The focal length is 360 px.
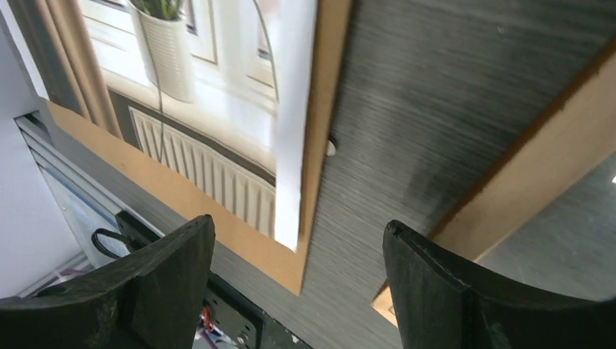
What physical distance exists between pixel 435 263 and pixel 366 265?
9.9 cm

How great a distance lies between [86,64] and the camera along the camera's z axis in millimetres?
260

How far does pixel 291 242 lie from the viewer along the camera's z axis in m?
0.215

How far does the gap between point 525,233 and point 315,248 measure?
4.46 inches

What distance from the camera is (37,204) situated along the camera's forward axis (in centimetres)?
52.8

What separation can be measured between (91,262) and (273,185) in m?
0.576

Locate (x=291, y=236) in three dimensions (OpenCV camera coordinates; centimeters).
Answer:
(-1.0, 3.7, 21.2)

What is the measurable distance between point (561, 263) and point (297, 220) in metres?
0.122

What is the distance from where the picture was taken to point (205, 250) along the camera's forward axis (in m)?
0.138

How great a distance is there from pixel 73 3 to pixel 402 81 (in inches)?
8.75

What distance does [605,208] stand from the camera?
0.357 feet

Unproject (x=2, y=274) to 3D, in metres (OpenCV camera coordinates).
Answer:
(-0.462, 0.151, 0.533)

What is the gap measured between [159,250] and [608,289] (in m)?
0.146

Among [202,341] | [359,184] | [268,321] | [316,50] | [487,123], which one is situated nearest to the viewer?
[487,123]

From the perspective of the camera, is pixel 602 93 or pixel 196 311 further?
pixel 196 311

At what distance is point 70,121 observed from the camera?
0.337 m

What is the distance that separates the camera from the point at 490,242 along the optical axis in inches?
4.89

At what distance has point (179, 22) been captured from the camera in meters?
0.179

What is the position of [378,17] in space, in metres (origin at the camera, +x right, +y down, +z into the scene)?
(0.023, -0.052, 0.121)

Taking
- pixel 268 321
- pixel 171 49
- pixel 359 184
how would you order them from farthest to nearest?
pixel 268 321 → pixel 171 49 → pixel 359 184

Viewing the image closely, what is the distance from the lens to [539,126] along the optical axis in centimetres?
10.2

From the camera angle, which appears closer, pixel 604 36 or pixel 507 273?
pixel 604 36

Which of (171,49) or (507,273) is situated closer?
(507,273)
